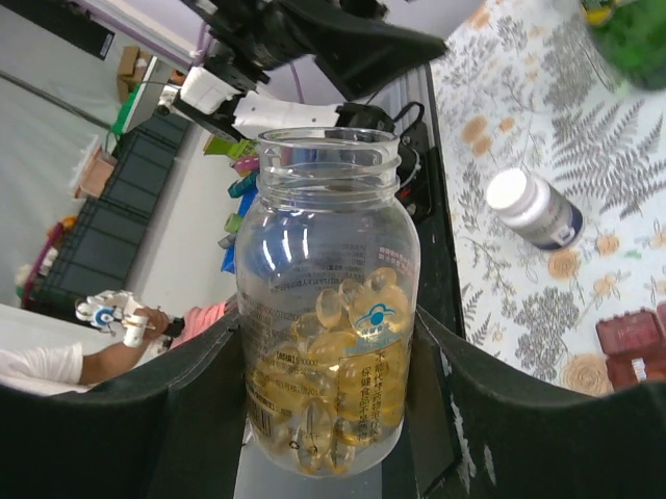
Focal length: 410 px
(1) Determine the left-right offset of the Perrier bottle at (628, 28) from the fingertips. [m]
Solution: Best guess: 0.230 m right.
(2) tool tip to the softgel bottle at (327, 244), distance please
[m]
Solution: 0.057 m from the fingertips.
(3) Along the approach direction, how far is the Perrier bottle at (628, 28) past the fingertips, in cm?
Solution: 25.8 cm in the pointing direction.
